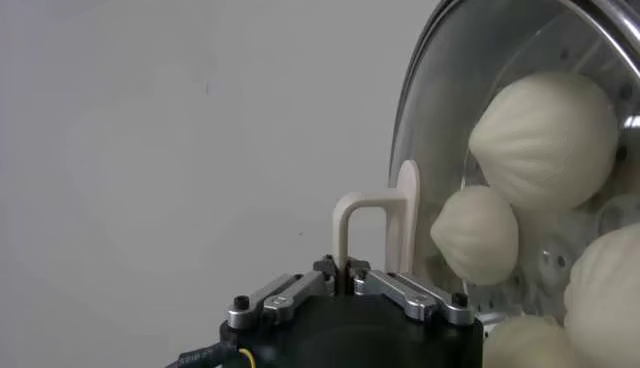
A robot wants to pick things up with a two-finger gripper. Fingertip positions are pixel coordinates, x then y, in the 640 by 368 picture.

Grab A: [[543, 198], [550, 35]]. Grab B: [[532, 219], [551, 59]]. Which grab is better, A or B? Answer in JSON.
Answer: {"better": "B", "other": "slips"}

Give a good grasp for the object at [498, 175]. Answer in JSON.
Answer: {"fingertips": [[534, 63], [546, 223]]}

